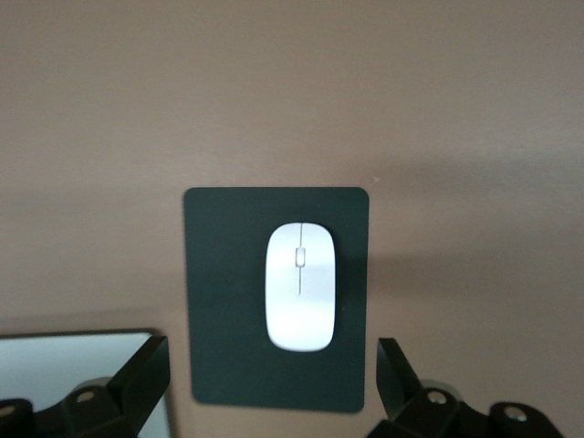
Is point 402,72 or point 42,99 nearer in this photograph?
point 402,72

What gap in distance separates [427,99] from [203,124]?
0.185 metres

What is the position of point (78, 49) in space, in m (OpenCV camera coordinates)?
(-0.186, -0.149, 0.300)

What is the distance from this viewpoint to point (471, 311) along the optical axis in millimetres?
299

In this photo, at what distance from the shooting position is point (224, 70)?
0.292 m

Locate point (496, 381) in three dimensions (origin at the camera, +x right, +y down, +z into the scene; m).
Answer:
(0.175, 0.138, 0.304)

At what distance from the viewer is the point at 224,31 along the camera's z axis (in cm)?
28.8

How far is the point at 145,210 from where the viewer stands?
12.31 inches

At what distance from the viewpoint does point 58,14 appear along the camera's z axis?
298 millimetres

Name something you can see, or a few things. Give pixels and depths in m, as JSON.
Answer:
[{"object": "mouse", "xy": [299, 286], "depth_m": 0.286}]

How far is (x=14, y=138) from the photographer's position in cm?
31.5

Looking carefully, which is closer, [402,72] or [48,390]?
[402,72]

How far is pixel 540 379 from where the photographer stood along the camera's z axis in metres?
0.301

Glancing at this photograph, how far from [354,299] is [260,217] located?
0.354ft

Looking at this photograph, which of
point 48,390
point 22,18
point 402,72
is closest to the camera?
point 402,72

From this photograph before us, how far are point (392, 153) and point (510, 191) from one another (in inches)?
3.92

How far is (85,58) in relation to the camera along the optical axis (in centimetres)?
30.1

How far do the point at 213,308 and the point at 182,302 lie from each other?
0.099ft
